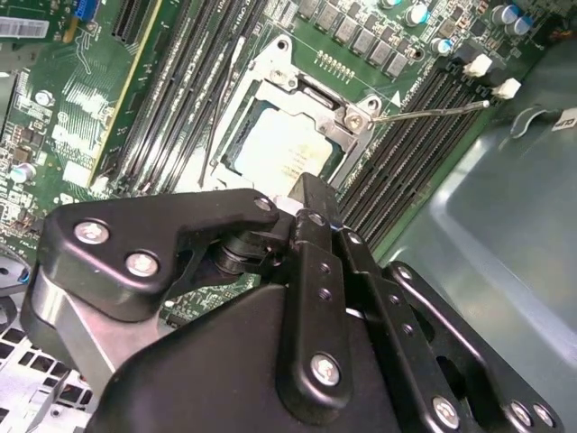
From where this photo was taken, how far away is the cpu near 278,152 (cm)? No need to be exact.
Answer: 19
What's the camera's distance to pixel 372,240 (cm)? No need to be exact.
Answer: 23
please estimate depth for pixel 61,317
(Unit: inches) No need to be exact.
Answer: 3
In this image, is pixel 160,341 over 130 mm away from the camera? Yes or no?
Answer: no
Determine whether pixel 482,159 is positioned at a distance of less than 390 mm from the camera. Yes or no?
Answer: yes
